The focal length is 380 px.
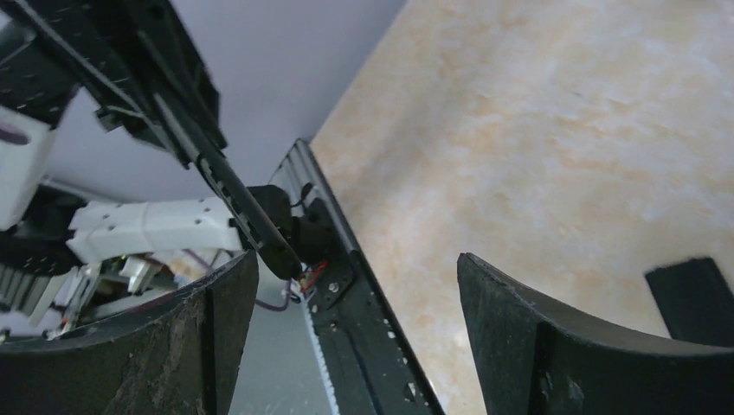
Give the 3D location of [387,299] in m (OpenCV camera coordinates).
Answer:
(0.024, 0.108, 0.452)

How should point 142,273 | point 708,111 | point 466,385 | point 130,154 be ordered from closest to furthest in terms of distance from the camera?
point 708,111 < point 466,385 < point 130,154 < point 142,273

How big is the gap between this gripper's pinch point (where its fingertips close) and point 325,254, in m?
0.414

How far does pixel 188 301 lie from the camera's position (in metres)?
0.093

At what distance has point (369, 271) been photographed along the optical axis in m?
0.501

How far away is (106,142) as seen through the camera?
662 millimetres

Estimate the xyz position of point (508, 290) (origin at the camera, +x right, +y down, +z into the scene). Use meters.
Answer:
(0.039, 0.022, 0.102)

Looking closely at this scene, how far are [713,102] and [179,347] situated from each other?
0.369 metres

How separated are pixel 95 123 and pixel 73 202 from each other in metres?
0.242

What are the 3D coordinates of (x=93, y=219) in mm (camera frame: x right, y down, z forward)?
(-336, 11, 456)

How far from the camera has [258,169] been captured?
0.810 meters

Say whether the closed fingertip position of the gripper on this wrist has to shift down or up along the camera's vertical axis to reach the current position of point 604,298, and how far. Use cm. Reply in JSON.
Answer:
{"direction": "down", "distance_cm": 4.7}

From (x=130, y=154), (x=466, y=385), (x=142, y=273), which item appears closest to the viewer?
(x=466, y=385)

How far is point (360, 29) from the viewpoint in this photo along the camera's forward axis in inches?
27.95

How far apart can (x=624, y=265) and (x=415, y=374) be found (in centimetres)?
22.1

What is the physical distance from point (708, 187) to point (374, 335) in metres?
0.338

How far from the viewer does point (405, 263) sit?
0.450 m

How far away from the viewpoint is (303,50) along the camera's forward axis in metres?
0.697

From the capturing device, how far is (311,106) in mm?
767

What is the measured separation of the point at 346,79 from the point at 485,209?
482 millimetres

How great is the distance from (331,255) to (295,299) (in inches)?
4.07

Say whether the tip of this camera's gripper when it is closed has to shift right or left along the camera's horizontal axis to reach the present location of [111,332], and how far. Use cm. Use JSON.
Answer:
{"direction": "left", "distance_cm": 4.6}

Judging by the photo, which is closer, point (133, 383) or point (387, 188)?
point (133, 383)

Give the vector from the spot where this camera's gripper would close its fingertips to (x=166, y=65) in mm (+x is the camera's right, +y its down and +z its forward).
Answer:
(-106, -100, 53)

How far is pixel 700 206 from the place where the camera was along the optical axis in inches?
10.15

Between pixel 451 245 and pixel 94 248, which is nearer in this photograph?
pixel 451 245

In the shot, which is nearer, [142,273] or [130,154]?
[130,154]
